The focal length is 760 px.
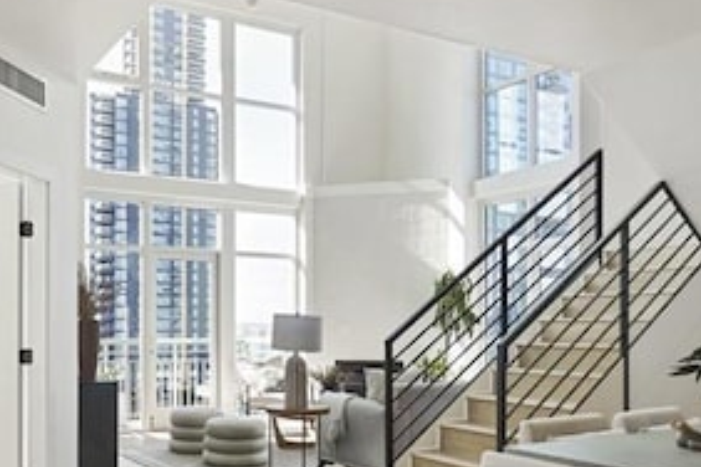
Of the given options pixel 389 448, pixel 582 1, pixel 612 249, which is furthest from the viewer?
pixel 612 249

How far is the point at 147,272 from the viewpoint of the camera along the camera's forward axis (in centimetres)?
912

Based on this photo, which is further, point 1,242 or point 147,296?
point 147,296

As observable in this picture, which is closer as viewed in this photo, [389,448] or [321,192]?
[389,448]

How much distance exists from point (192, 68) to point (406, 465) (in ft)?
20.5

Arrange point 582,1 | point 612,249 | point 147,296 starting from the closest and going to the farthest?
point 582,1 < point 612,249 < point 147,296

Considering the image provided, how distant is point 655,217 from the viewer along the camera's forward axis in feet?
18.9

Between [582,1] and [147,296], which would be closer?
[582,1]

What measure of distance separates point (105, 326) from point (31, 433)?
178 inches

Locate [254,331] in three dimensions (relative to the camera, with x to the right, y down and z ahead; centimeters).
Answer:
(-125, 127, 965)

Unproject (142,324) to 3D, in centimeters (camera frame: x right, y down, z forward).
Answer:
(-254, 111, 902)

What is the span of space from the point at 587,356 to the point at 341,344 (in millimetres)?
4284

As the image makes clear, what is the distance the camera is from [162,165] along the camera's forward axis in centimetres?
937

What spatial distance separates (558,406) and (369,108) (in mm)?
6333

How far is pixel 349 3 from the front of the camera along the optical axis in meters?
4.10

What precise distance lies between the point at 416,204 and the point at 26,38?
613cm

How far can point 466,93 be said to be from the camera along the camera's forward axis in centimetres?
983

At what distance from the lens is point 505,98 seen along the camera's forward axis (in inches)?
374

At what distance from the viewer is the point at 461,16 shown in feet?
14.2

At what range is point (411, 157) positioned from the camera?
34.0 ft

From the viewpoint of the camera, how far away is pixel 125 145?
9169 millimetres

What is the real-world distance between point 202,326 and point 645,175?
5.27 m

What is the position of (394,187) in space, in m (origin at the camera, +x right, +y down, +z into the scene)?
(0.50, -0.53, 9.83)
